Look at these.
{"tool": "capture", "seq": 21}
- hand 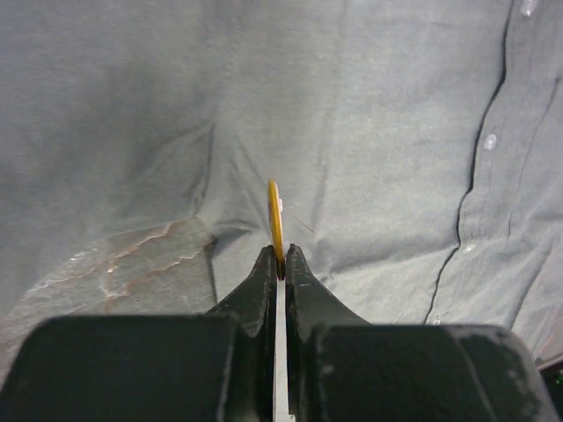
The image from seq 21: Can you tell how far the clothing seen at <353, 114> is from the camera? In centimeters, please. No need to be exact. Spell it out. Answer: Twenty centimetres.
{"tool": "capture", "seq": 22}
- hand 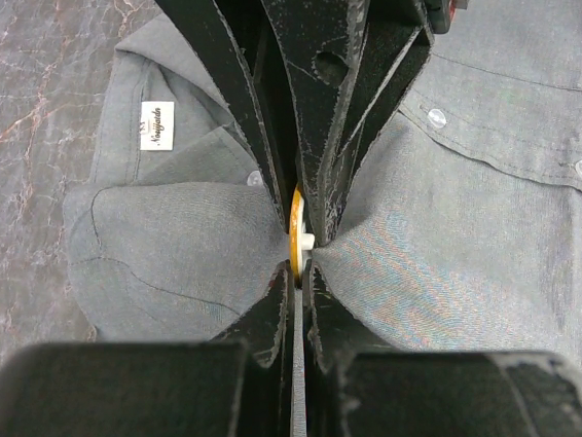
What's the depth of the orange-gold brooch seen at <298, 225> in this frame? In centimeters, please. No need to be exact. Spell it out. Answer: Fourteen centimetres.
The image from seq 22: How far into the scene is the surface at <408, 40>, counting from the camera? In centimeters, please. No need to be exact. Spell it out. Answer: Eleven centimetres.
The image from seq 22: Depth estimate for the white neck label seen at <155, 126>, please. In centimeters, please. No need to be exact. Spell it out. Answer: Twenty-eight centimetres.
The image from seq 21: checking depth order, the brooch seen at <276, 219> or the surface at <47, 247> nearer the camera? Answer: The brooch seen at <276, 219>.
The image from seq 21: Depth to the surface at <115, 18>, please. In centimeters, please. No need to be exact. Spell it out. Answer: Fourteen centimetres.
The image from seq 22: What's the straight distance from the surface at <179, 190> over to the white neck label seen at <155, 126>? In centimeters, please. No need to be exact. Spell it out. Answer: Nine centimetres.
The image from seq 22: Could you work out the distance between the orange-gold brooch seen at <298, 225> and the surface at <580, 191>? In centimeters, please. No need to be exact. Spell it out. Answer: Eighteen centimetres.
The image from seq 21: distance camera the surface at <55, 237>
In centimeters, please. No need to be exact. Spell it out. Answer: Sixteen centimetres.
